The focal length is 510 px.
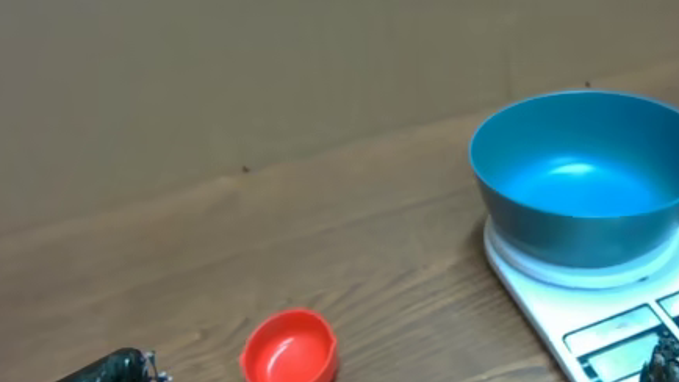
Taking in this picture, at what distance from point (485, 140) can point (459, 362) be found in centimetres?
17.2

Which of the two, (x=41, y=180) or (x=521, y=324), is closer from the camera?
(x=521, y=324)

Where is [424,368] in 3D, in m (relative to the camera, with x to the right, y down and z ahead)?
(0.060, 0.124, 0.348)

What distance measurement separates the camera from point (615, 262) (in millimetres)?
324

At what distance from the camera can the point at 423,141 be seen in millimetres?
603

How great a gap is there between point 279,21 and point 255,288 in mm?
287

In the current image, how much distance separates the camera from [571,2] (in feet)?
1.96

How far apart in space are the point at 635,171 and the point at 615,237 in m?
0.13

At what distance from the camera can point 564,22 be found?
0.61 metres

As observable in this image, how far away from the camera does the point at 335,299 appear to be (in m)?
0.42

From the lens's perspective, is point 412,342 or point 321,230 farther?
point 321,230

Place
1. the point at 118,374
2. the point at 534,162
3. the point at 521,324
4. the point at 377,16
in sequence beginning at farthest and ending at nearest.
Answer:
1. the point at 377,16
2. the point at 534,162
3. the point at 521,324
4. the point at 118,374

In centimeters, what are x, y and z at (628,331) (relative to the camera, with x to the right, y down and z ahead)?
(18.7, 9.1, 30.8)

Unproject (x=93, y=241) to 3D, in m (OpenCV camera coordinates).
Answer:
(-0.261, 0.055, 0.576)

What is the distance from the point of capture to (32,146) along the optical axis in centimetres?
58.5

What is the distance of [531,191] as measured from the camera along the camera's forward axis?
41.5 centimetres

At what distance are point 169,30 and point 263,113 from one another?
12.9 cm

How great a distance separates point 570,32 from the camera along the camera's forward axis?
0.62 m

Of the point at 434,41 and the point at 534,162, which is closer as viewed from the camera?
the point at 534,162

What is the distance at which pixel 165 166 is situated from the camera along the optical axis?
62.2 centimetres

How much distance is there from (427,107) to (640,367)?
0.41 metres

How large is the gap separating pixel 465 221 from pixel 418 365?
0.16 metres

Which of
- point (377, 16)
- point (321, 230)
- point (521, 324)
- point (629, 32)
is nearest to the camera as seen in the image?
point (521, 324)
